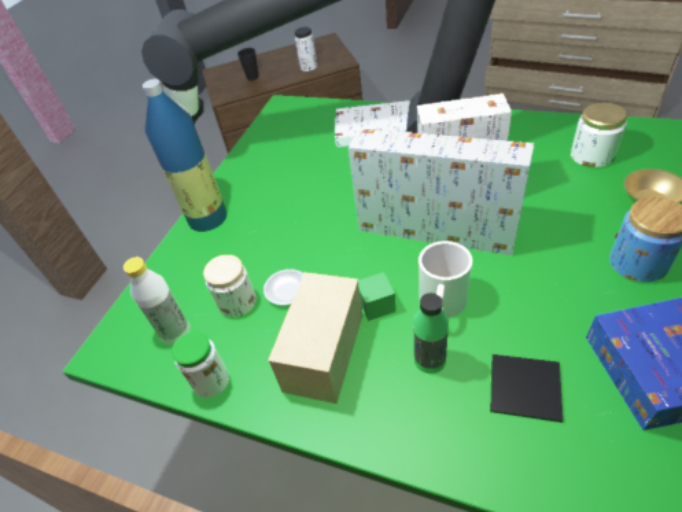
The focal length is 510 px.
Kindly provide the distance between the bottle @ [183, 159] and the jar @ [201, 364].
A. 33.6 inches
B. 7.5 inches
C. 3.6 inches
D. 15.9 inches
D
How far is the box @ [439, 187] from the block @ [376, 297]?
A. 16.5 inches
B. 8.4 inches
B
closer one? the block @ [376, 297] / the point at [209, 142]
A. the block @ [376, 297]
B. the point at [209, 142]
A
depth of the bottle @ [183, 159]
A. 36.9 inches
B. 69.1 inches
A
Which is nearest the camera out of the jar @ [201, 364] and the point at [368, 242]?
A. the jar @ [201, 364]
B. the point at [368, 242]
A
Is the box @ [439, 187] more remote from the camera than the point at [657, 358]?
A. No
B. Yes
B
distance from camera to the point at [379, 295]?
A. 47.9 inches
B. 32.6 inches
B
